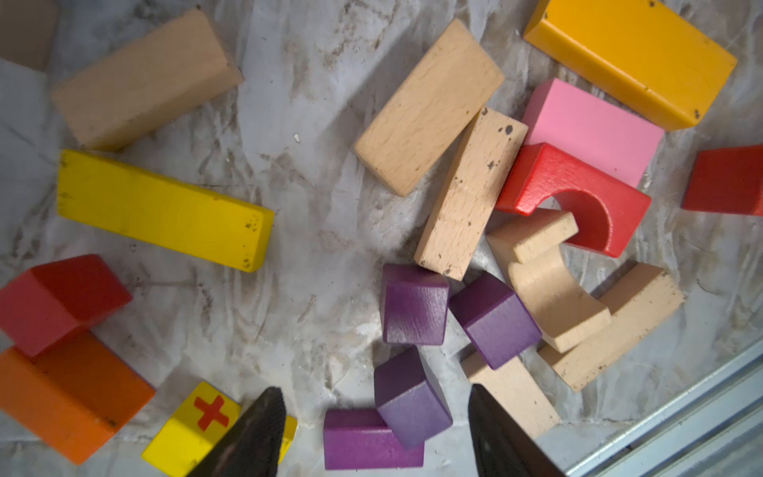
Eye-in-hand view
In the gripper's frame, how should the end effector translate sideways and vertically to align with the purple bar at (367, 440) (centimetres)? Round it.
The in-plane displacement from the gripper axis to the purple bar at (367, 440) amounts to 1 cm left and 7 cm down.

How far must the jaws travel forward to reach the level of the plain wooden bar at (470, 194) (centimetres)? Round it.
Approximately 6 cm.

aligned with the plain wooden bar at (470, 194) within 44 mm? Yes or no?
no

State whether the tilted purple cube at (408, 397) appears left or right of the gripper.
I'd say right.

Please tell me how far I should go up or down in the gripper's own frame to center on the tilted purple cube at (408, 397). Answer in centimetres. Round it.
Go 3 cm down.

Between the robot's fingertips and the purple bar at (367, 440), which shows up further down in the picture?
The purple bar at (367, 440) is further down in the picture.

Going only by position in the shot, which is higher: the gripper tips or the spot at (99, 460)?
The gripper tips are higher in the shot.

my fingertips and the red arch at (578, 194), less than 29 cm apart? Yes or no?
yes

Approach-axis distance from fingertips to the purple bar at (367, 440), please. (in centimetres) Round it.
Close to 3 cm.

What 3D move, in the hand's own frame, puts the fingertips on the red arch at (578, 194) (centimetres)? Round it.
The TCP reaches the red arch at (578, 194) after a tool-frame translation of 9 cm right, 5 cm up and 6 cm forward.

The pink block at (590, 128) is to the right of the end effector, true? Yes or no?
yes

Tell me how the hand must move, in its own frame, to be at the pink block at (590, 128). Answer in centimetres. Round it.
You'd move 10 cm right, 8 cm up and 7 cm forward.

